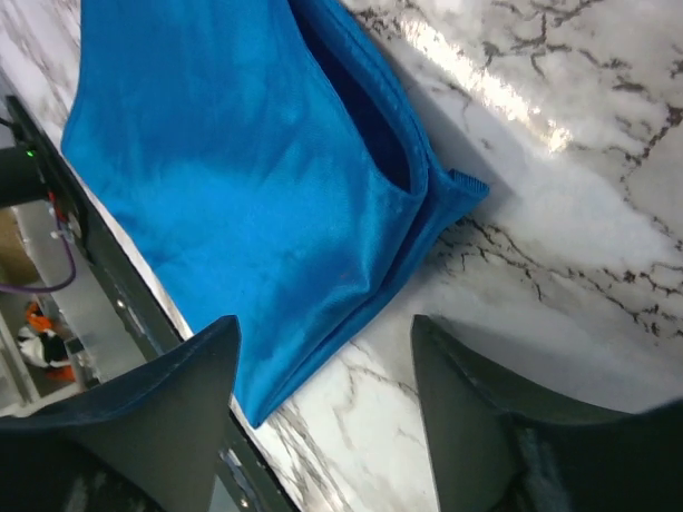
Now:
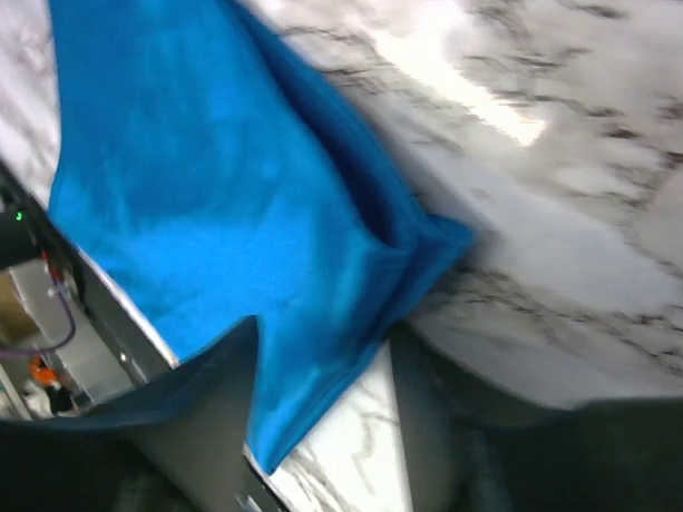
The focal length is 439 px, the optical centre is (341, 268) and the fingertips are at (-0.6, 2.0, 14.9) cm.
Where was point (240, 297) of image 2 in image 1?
[244, 247]
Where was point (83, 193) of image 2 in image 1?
[96, 132]
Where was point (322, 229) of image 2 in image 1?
[336, 178]
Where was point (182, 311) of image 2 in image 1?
[185, 259]
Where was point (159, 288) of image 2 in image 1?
[164, 235]
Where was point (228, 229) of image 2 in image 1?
[240, 177]
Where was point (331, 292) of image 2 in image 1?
[340, 242]
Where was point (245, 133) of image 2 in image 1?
[268, 76]
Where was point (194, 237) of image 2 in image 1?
[205, 182]
